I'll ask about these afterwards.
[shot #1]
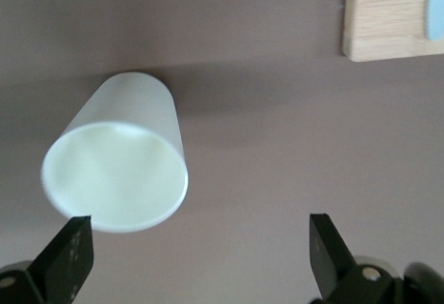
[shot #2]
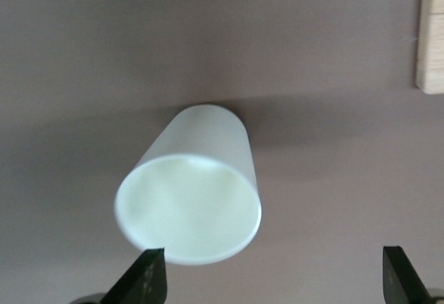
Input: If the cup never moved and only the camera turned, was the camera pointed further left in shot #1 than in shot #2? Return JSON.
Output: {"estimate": "no"}
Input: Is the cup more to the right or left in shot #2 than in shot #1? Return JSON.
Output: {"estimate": "right"}
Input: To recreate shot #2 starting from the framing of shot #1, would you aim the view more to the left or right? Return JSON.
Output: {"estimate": "left"}
